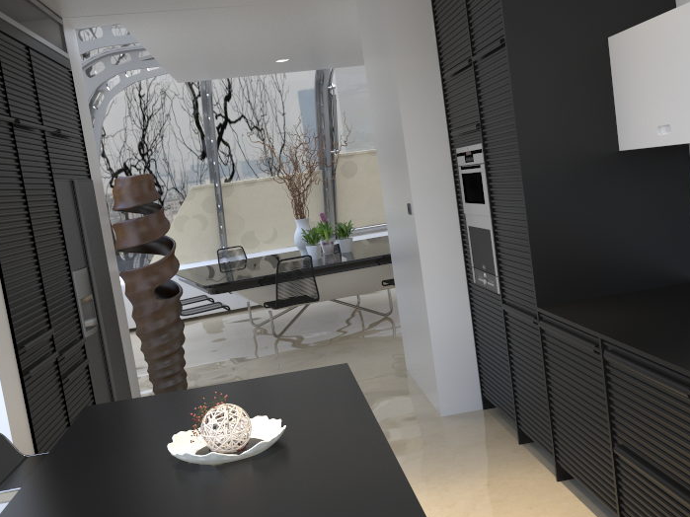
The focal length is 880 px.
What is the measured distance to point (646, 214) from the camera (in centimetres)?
406

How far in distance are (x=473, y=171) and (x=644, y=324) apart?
168 centimetres

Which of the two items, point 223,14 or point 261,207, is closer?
point 223,14

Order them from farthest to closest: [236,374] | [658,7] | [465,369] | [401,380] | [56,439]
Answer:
[236,374], [401,380], [465,369], [56,439], [658,7]

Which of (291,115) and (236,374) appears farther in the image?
(291,115)

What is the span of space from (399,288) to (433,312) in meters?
1.26

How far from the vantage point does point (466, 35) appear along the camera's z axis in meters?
4.65

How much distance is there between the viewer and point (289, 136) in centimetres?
1204

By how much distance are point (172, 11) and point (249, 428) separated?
4553 mm

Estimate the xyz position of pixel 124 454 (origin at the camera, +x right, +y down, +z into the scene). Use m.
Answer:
(-0.65, 0.58, 2.60)

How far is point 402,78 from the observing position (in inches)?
209

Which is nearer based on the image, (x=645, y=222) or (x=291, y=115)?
(x=645, y=222)

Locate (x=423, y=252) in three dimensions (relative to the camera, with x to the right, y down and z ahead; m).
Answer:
(0.49, -0.04, 5.41)

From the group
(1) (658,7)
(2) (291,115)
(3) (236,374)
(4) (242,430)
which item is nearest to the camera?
(4) (242,430)

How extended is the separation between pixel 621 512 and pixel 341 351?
4.87 meters

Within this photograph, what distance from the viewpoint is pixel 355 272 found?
910cm

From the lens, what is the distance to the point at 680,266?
4099 mm

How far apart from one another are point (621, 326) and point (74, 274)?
10.7 ft

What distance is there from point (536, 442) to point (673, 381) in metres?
1.79

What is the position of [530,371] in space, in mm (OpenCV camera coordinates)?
(933, 568, 4349)

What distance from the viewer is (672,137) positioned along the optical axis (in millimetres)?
3488

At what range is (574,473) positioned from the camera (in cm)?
389

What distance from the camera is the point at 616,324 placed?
3414mm
